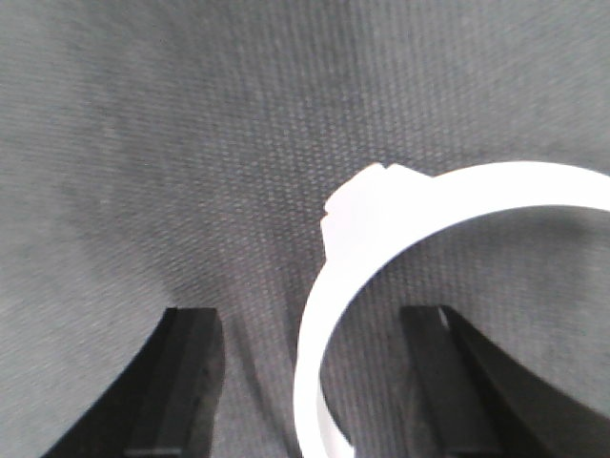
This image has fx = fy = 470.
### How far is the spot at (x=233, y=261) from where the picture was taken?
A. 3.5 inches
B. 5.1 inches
B. 5.1 inches

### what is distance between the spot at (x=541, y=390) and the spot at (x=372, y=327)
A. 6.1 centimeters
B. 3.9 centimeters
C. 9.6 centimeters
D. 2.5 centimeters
A. 6.1 centimeters

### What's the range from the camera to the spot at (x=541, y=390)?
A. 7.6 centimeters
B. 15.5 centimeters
A. 7.6 centimeters

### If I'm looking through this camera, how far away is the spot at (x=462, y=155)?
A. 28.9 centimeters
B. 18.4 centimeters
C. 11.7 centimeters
C. 11.7 centimeters

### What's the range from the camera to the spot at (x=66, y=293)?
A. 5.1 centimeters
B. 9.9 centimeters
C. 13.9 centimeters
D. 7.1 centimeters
C. 13.9 centimeters

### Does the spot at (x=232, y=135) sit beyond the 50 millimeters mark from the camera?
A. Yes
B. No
A. Yes

